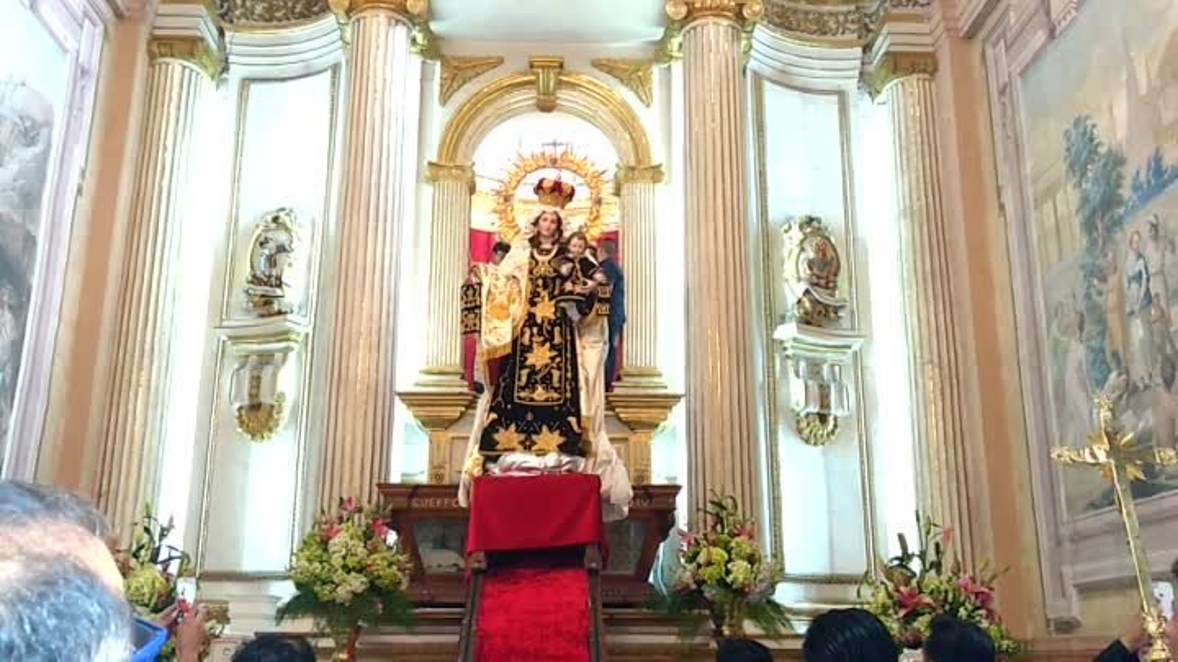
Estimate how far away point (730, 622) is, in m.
6.816
